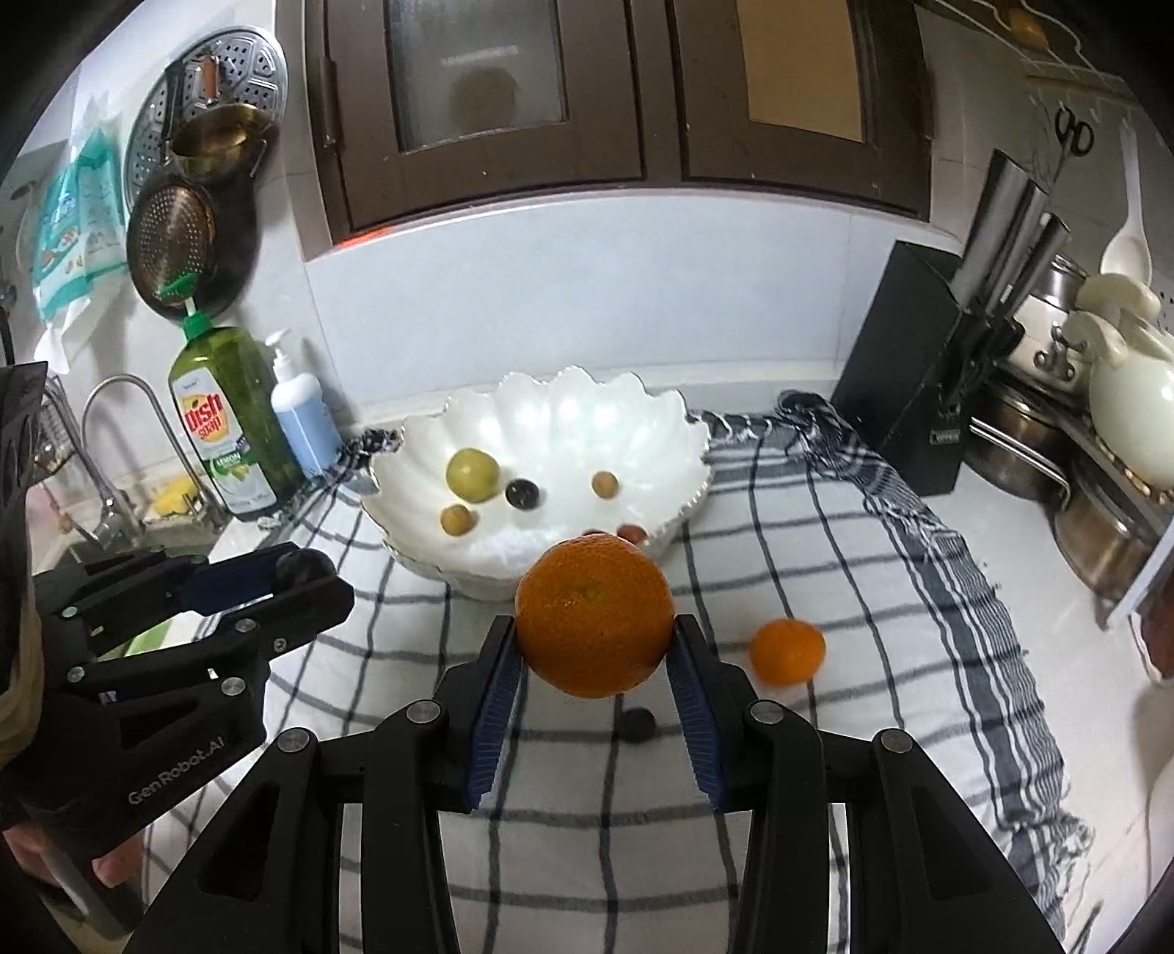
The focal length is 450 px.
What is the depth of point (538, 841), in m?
0.190
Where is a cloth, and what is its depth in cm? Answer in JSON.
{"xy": [593, 846], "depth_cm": 18.6}
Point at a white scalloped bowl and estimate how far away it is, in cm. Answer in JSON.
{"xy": [556, 432], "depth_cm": 45.5}
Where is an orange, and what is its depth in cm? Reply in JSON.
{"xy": [593, 607], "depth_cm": 10.6}
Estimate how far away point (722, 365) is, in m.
0.477
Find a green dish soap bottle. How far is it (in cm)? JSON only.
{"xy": [221, 382], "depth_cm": 32.5}
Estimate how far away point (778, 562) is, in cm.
32.7
